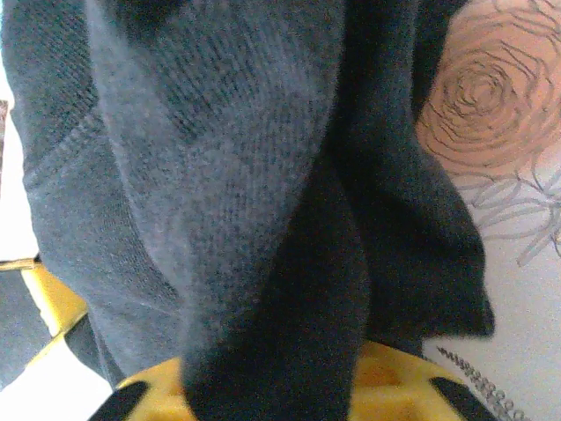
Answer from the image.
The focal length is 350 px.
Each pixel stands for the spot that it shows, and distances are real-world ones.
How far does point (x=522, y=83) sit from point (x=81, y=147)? Approx. 10.9 cm
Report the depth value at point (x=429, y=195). Approx. 8.1 cm
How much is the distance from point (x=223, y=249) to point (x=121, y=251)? Approx. 4.6 cm
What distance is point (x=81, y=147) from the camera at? Approx. 8.8 cm
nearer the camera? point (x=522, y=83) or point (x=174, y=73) Point (x=174, y=73)
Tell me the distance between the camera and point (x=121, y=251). Approx. 9.2 cm
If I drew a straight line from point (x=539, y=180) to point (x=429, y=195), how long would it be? Approx. 2.4 cm
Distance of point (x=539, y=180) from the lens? Approx. 7.6 cm
